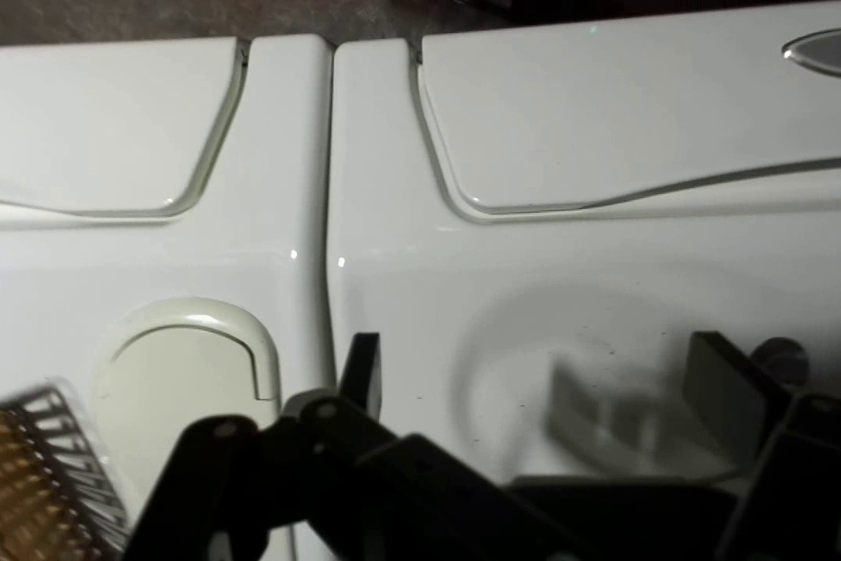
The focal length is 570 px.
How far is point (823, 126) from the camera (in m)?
0.357
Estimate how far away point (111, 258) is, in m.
0.390
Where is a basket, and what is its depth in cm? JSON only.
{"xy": [1, 474], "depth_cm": 36.8}
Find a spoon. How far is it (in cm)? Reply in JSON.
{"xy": [780, 358], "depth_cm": 34.3}
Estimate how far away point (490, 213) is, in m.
0.378
